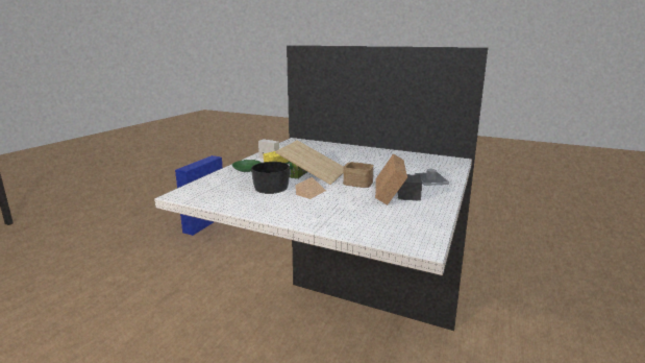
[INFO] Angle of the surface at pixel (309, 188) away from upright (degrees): 60
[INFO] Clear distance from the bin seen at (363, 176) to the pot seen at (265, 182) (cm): 16.6
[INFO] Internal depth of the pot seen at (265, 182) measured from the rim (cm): 6.4
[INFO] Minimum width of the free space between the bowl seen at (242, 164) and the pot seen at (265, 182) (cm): 9.1
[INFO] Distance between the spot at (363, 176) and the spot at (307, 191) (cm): 17.7
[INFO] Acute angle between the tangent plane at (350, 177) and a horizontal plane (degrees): 90
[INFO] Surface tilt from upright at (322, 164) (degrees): 67
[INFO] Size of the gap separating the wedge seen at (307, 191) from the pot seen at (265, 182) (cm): 4.2
